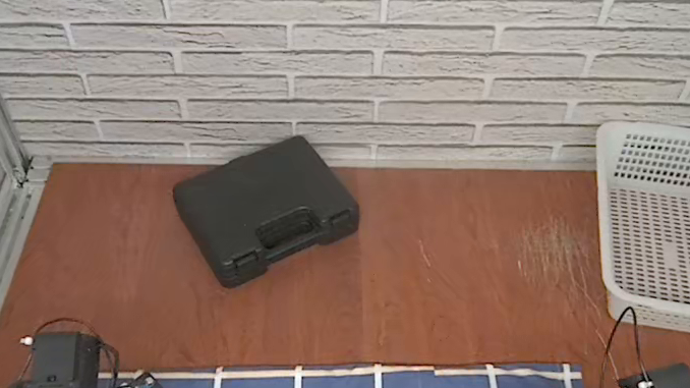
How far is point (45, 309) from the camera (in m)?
1.06
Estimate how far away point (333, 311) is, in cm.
105.3
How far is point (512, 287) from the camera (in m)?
1.08
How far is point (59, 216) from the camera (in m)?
1.17
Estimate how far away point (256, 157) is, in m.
1.19
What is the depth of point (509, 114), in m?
1.20
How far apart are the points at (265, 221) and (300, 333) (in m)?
0.17
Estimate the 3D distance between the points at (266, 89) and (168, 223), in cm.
25.9
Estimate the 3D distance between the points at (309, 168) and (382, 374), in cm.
37.2
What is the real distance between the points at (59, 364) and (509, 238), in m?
0.71
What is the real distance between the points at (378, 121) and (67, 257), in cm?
53.1
